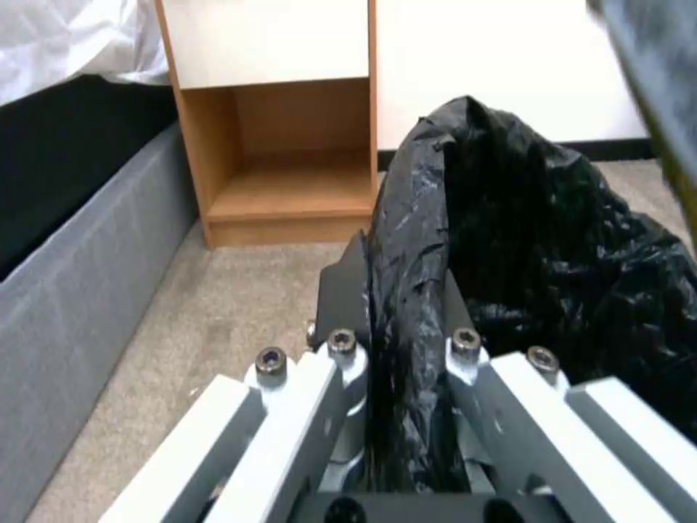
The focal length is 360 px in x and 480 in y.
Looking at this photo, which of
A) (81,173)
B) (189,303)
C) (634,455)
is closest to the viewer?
(634,455)

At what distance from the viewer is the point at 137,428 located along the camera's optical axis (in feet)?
1.672

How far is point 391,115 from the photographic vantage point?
1.021 m

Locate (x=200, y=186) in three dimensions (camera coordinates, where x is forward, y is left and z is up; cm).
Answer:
(77.3, 32.5, 12.2)

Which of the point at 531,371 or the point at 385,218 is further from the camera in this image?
the point at 385,218

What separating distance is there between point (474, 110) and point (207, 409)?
0.149 meters

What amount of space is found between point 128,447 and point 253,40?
540 mm

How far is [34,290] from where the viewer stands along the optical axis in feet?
1.468

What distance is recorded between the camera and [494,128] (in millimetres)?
172

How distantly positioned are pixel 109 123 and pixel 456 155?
704 mm

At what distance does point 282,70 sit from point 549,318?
1.950 ft

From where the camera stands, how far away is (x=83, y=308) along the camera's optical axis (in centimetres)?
52.3

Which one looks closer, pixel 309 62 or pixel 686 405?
pixel 686 405

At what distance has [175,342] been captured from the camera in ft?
2.054

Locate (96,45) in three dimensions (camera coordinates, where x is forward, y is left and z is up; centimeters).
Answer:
(48.6, 34.9, 22.4)

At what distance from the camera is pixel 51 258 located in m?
0.484

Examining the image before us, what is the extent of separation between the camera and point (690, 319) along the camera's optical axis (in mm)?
178
